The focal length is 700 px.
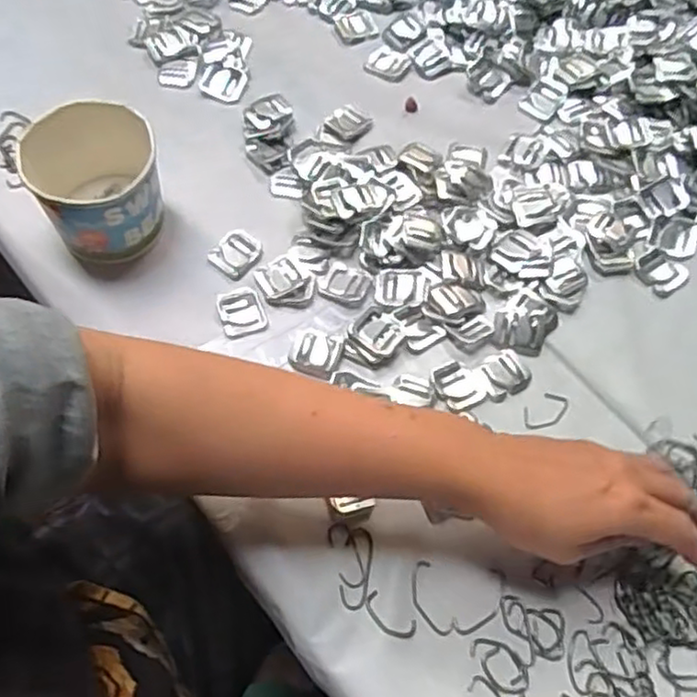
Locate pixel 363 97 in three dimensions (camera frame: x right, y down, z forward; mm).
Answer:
(10, -208, 616)

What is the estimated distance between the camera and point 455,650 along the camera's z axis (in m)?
0.40

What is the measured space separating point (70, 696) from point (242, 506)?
0.555ft

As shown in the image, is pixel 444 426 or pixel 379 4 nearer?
pixel 444 426

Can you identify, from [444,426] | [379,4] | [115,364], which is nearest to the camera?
[115,364]

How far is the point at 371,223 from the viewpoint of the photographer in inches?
21.15

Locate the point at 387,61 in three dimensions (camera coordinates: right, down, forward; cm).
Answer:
(3.1, -24.7, 64.0)

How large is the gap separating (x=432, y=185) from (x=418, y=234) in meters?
0.05

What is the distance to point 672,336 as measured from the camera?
0.52 metres

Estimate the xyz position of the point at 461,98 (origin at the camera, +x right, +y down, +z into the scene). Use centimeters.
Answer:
(9.3, -20.9, 62.7)

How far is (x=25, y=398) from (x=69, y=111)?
0.29 m

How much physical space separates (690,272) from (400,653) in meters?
0.36

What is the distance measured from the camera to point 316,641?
40.0 cm

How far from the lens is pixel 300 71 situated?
626 millimetres

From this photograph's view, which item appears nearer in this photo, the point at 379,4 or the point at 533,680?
the point at 533,680

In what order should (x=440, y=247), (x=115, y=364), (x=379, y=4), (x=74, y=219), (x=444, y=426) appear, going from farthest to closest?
(x=379, y=4) > (x=440, y=247) > (x=74, y=219) > (x=444, y=426) > (x=115, y=364)

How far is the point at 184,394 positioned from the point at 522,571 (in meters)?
0.24

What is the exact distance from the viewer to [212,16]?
652mm

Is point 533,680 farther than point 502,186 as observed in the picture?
No

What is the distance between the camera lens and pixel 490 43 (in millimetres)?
643

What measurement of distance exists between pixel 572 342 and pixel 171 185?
1.091 ft

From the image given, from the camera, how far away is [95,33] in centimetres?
63.4

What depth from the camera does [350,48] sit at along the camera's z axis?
2.130 feet
